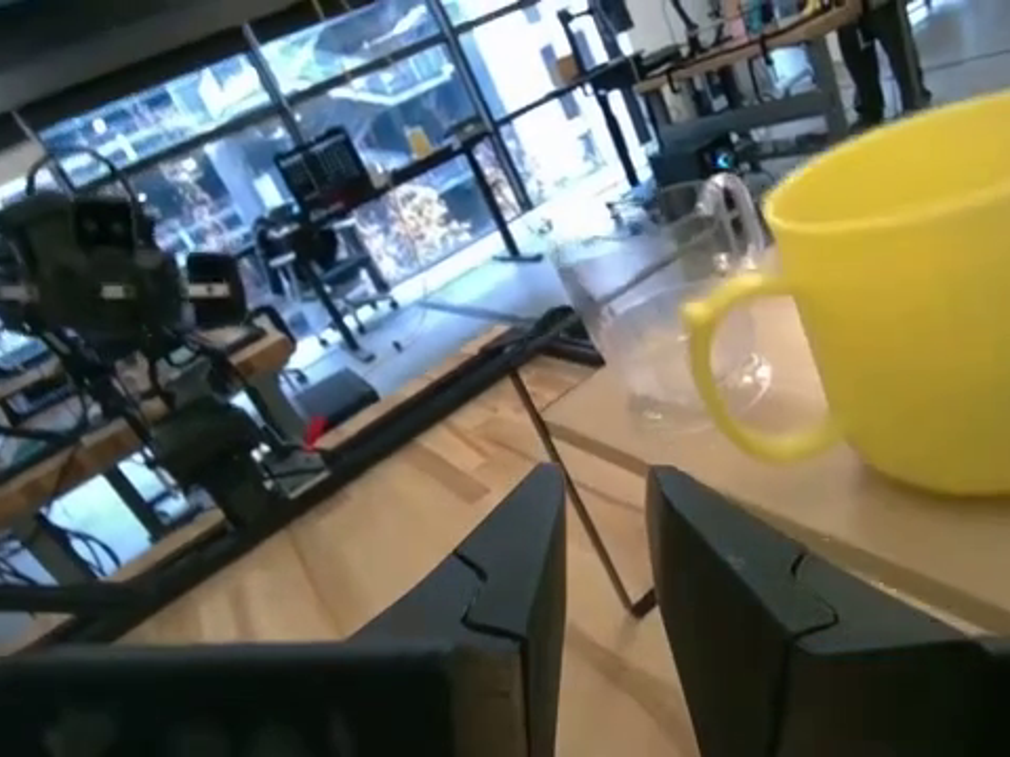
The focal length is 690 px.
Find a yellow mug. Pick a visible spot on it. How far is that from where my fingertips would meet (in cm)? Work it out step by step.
Where the fingertips would meet: at (625, 494), depth ≈ 10.9 cm
Yellow mug: at (981, 297), depth ≈ 15.1 cm
Forward = object depth - fingertip depth = 15.1 - 10.9 = 4.2 cm
Right of the fingertips ≈ 8.3 cm
Down from the fingertips ≈ -3.6 cm
Total distance = √(forward² + right² + down²) = √(4.2² + 8.3² + (-3.6)²) = 10.0 cm
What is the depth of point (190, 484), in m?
0.684
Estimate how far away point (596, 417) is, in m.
0.330
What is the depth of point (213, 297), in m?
0.575
